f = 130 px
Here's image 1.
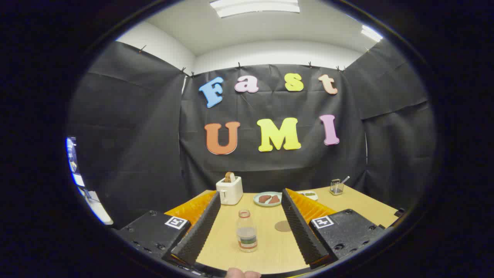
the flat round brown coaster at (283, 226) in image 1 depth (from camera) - 0.436 meters
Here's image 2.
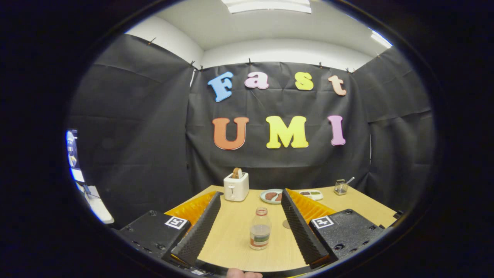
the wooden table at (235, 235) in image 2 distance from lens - 0.374 meters
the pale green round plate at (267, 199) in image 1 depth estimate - 0.720 meters
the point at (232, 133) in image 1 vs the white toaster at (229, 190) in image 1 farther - the point at (232, 133) in image 1
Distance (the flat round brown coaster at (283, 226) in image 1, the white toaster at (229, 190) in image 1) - 0.384 meters
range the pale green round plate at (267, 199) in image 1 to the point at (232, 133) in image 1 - 0.695 meters
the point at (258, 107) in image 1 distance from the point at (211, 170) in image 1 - 0.789 meters
